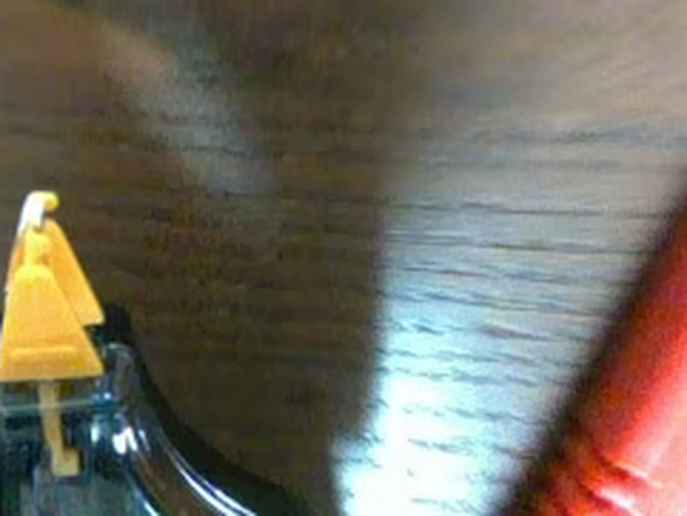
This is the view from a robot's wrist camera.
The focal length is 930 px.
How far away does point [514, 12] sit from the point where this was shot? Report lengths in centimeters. about 8.3 centimeters
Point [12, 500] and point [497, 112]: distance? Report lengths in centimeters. about 5.4 centimeters
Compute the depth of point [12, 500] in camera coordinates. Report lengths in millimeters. about 75 millimeters
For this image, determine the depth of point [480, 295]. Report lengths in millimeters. about 96 millimeters
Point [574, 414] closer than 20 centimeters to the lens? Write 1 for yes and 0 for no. 1
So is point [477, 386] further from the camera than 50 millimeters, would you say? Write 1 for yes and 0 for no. 1
